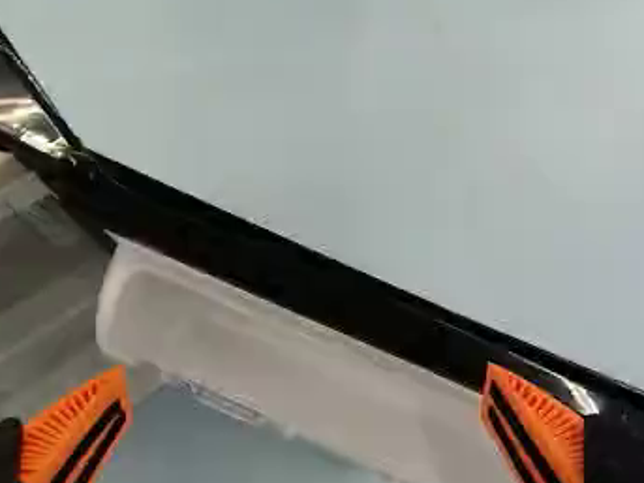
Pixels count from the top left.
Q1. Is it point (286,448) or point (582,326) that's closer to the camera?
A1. point (286,448)

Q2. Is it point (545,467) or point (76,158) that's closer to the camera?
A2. point (545,467)

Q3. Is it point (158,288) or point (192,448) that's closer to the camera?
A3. point (158,288)

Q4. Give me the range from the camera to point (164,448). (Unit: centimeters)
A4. 91.2

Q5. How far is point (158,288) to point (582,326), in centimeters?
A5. 114.6

